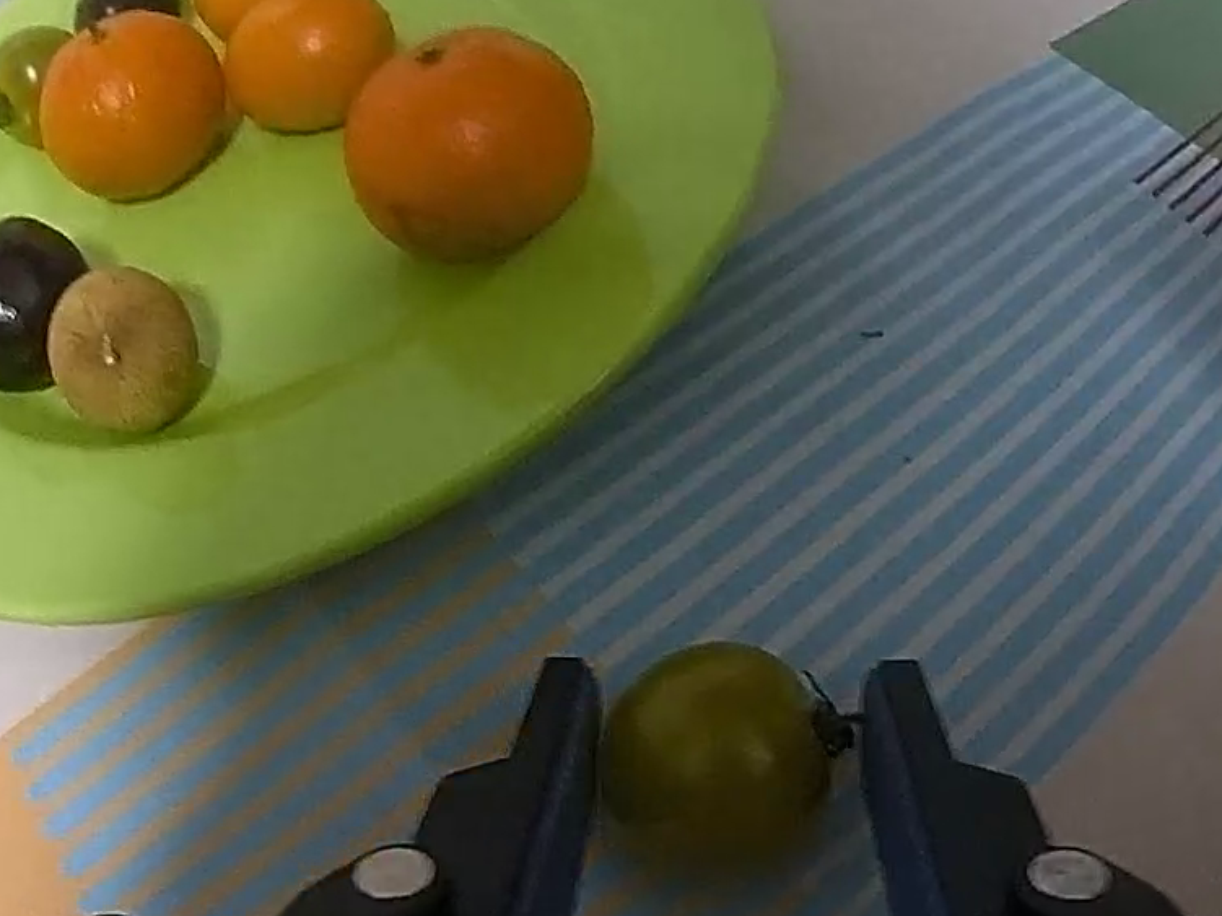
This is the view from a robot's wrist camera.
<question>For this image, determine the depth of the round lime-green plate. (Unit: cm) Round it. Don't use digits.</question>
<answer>fifteen centimetres</answer>
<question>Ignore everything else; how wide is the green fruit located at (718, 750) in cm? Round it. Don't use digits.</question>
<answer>three centimetres</answer>
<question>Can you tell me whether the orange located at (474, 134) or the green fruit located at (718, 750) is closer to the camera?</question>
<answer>the green fruit</answer>
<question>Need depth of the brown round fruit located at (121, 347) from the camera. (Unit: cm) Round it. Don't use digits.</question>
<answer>thirteen centimetres</answer>
